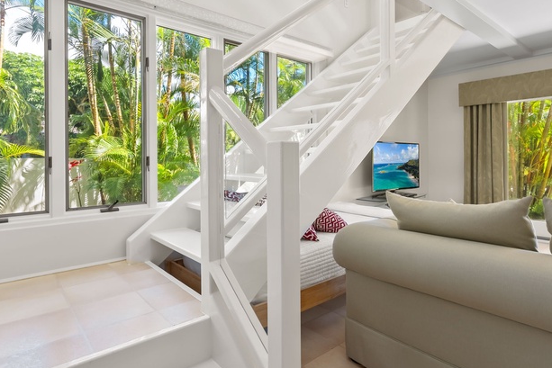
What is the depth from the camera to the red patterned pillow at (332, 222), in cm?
263.7
